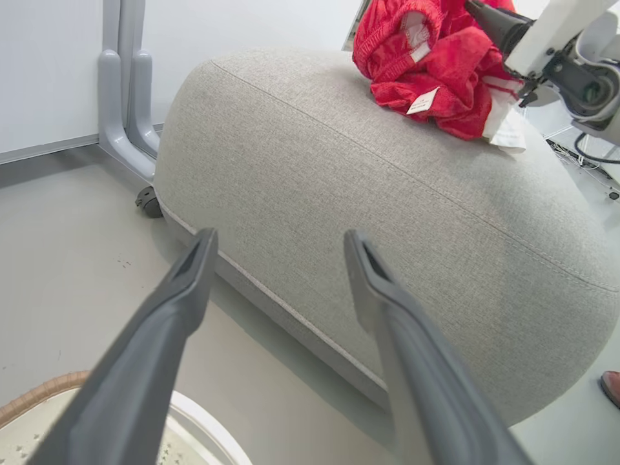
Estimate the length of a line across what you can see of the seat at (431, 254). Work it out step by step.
Actual span ≈ 52.5 cm
Edges: (160, 149), (614, 326)
Apparent span = √((614 − 160)² + (326 − 149)²) = 487 px
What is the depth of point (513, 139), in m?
0.341
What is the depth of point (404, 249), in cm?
29.7
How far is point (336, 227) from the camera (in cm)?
32.1
